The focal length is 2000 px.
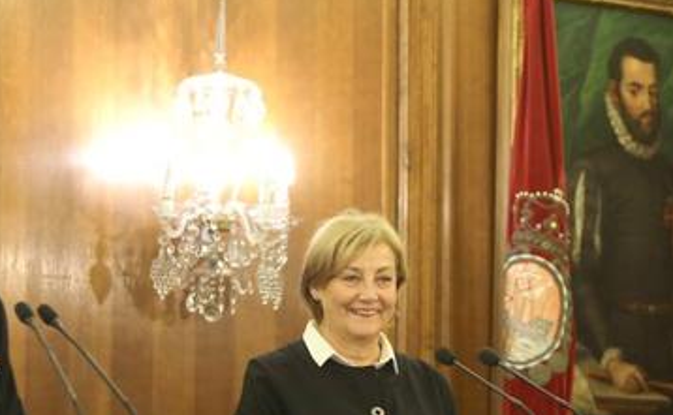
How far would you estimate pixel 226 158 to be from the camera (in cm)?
642

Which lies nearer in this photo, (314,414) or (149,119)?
(314,414)

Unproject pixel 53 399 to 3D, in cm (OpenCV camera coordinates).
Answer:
(-88, 60, 621)

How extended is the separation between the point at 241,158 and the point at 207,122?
0.17 m

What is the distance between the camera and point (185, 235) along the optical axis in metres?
6.36

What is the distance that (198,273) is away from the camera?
642cm

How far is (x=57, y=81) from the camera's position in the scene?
6331mm

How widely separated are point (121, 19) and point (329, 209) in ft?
3.18

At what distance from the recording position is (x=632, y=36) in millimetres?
7504

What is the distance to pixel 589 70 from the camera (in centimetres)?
740

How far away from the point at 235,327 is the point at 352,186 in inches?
26.3

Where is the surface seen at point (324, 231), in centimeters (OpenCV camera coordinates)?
(-3, 6, 500)

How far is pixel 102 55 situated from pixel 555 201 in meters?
1.56

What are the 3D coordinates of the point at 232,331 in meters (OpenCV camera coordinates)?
(-0.34, 0.41, 6.54)

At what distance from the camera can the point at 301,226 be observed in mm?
6694

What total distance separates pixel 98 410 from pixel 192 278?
0.52m

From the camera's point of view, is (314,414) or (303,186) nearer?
(314,414)

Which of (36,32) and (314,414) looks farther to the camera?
(36,32)

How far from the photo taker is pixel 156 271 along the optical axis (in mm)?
6368

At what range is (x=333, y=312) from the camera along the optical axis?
493cm

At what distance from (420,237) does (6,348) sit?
2.83 meters
